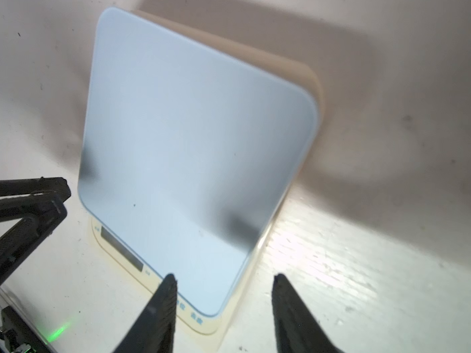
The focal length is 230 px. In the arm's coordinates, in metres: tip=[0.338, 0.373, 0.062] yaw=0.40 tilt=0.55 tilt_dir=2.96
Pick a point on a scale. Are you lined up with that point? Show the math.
Scale: pixel (205, 111)
Spot straight below the gripper: (240, 263)
Offset right in the image ≈ -0.018 m
Offset up in the image ≈ 0.068 m
Image right, in the arm's axes = (cos(yaw), sin(yaw)) = (cos(0.40), sin(0.40)) = (0.921, 0.389)
Image up, in the arm's axes = (-sin(yaw), cos(yaw)) = (-0.389, 0.921)
Move = offset right · image right + offset up · image up = -0.018 · (0.921, 0.389) + 0.068 · (-0.389, 0.921) = (-0.043, 0.056) m
Goal = tip + move = (0.338, 0.373) + (-0.043, 0.056) = (0.295, 0.429) m
Length of the move = √((-0.043)² + 0.056²) = 0.071 m
Lined up (within 0.02 m)? 0.071 ≥ 0.02, so no
